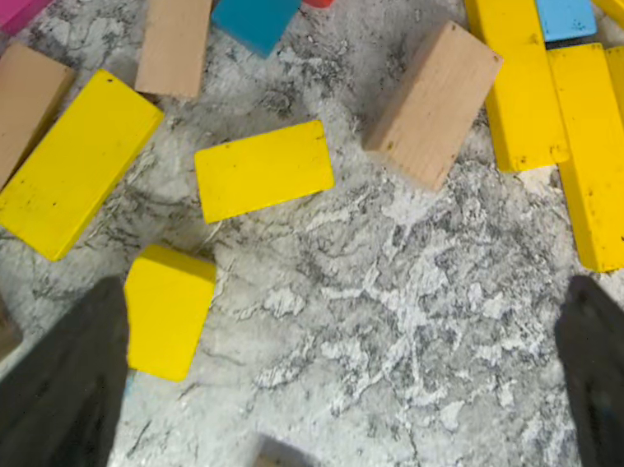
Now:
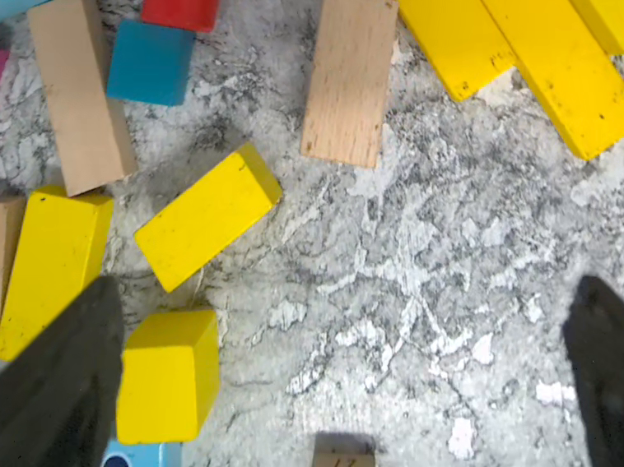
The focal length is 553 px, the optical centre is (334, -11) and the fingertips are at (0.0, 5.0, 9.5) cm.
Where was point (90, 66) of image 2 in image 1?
out of view
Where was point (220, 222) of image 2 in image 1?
[279, 180]
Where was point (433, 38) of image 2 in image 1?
[508, 107]
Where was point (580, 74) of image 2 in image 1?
[616, 195]
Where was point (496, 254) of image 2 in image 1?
[490, 327]
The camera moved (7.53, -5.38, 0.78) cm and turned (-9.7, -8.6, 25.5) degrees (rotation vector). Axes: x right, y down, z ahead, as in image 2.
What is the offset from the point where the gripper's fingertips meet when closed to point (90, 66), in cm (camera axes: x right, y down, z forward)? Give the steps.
Match in image 1: out of view, so can't triangulate
Depth by eye ≈ 22.4 cm
Right of the camera ≈ -9.9 cm
Down from the camera ≈ 2.9 cm
Offset = (right, down, depth) - fingertips = (-9.9, 2.9, 22.4) - (0.0, 5.0, 9.5) = (-9.9, -2.1, 12.9) cm
Would the fingertips close on that exact spot? no
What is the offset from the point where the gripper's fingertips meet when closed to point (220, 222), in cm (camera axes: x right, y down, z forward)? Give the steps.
Match in image 1: (279, 180)
Lens distortion: small
Corrected for the turn = (279, 180) rotated by (9.7, 8.6, -25.5) degrees = (425, 71)
Shift in x = 425 - 220 = 205 px
Pixels from centre = 425 - 334 = 91 px
Depth = (focal length × move right - pixels from centre × move ahead) / shift = (553 × 7.53 - 91 × 0.78) / 205 = (4164.09 - 70.98) / 205 = 4093.11 / 205 = 20.0 cm
Right of the camera ≈ -4.2 cm
Down from the camera ≈ 7.9 cm
Offset = (right, down, depth) - fingertips = (-4.2, 7.9, 20.0) - (0.0, 5.0, 9.5) = (-4.2, 2.9, 10.5) cm
Would the fingertips close on that exact spot? no
